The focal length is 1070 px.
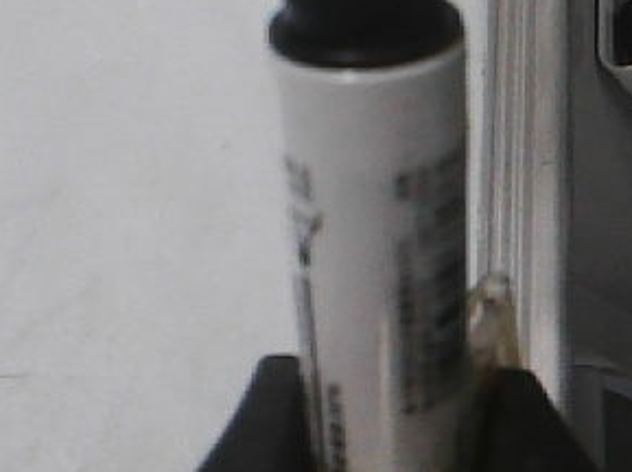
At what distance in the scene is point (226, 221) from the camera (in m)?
0.222

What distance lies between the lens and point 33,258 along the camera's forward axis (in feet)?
0.705

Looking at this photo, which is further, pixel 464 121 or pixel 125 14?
pixel 125 14

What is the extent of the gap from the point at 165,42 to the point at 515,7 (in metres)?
0.081

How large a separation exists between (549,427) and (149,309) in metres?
0.128

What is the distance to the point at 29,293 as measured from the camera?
0.699ft

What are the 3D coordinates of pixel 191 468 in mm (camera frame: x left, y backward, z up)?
(23, -208, -43)

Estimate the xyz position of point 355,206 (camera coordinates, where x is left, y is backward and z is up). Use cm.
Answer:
(-0.3, -8.6, 0.2)

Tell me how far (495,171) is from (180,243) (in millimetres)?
69

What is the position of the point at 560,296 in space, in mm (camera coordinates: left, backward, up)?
(-51, -223, -13)

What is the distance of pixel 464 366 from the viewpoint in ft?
0.320

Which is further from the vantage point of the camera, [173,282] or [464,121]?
[173,282]

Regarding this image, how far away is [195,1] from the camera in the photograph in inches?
9.21

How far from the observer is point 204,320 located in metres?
0.216

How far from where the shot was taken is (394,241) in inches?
3.45

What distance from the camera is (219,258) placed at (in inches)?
8.64

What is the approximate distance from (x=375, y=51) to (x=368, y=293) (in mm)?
22

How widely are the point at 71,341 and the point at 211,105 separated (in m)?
0.055

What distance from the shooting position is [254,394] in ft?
0.350

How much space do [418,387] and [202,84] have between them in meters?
0.145
